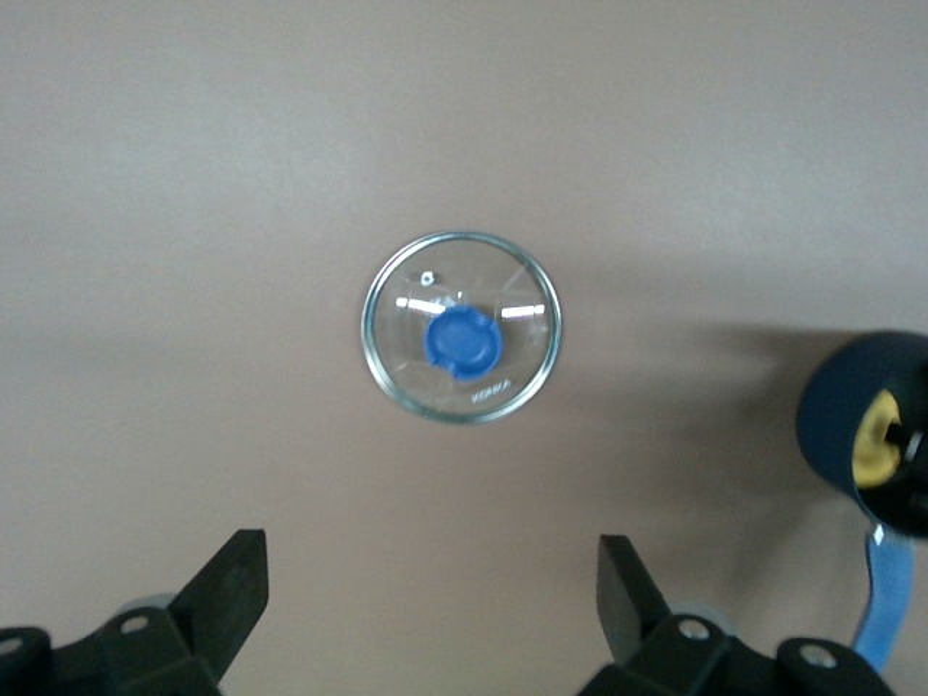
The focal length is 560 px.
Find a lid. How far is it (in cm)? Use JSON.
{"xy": [461, 312], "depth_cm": 44.4}
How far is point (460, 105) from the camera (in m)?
0.454
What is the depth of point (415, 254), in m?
0.481
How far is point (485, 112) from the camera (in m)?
0.456
